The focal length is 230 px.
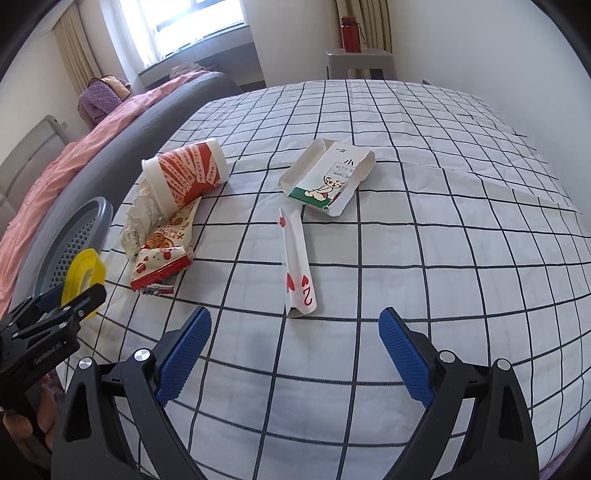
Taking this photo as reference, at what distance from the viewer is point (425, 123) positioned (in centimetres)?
25.7

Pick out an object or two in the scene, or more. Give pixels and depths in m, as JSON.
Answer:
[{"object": "checked cloth", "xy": [369, 258], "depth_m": 0.155}, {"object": "folded playing card", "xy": [299, 264], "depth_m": 0.150}, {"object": "torn white carton", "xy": [327, 177], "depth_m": 0.176}, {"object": "tipped red-and-white paper cup", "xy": [186, 173], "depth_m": 0.190}]

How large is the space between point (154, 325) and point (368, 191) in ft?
0.716

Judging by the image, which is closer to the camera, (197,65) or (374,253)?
(374,253)

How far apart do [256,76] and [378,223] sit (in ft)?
8.105

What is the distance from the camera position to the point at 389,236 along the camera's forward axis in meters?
0.162

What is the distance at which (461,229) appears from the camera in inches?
6.00

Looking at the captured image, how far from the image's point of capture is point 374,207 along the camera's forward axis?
18.1 centimetres

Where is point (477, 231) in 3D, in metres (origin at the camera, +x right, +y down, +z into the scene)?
(0.155, -0.014, 0.147)

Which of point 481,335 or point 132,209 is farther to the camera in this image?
point 132,209

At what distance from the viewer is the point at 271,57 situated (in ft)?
4.556

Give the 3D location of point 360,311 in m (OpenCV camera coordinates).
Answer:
(0.040, 0.040, 0.134)

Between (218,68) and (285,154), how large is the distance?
2426 mm

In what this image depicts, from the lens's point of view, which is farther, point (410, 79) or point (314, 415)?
point (410, 79)

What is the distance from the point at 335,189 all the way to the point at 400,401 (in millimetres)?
151

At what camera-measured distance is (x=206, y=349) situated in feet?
0.446

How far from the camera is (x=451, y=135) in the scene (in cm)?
23.5

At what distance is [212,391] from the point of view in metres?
0.118
